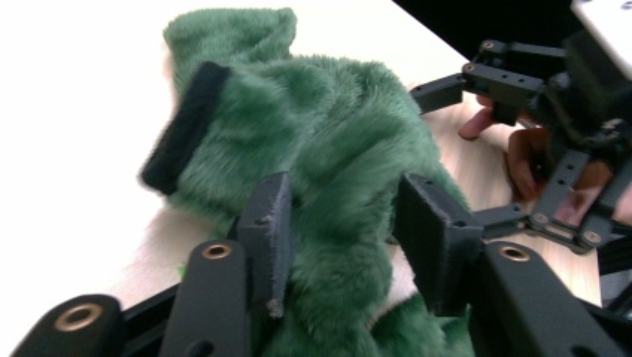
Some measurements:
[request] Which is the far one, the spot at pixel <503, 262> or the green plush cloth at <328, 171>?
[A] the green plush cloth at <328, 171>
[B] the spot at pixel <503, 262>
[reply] A
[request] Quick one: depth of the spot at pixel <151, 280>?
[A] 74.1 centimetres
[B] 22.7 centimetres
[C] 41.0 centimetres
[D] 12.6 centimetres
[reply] D
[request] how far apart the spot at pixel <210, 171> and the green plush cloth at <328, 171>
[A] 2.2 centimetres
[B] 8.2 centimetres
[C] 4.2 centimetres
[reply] C
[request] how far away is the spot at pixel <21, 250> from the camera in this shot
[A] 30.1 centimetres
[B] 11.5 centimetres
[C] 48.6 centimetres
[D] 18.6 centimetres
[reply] B
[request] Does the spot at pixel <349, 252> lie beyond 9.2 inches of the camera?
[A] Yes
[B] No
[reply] B
